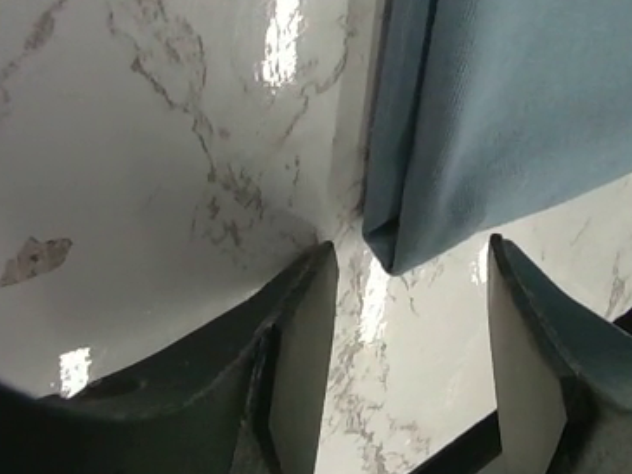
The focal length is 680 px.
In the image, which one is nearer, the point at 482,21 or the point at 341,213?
the point at 482,21

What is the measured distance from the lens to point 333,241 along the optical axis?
6.06 inches

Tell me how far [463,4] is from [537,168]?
62 millimetres

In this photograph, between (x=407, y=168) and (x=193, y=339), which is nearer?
(x=193, y=339)

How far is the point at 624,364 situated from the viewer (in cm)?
8.0

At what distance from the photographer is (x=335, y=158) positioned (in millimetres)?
140

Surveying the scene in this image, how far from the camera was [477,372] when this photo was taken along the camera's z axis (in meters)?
0.243

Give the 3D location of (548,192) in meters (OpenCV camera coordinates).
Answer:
(0.064, -0.012, 0.179)

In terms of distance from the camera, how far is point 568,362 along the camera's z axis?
8.2 centimetres

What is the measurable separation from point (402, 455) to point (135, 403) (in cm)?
18.4

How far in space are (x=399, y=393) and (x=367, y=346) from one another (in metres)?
0.033

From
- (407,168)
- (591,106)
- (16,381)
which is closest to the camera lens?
(16,381)

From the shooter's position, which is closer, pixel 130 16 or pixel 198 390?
pixel 198 390

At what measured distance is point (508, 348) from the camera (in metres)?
0.116

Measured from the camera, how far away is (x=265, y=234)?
14.0 centimetres

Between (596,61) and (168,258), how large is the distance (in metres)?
0.111

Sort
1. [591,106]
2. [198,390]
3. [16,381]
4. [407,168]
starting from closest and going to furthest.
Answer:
1. [198,390]
2. [16,381]
3. [407,168]
4. [591,106]

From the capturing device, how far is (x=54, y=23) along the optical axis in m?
0.094

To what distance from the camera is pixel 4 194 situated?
10.3 centimetres

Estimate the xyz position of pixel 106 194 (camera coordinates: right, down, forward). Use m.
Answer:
(-0.033, -0.007, 0.113)

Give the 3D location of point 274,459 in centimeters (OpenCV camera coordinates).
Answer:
(-0.5, 2.9, 9.4)

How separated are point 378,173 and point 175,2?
60 millimetres
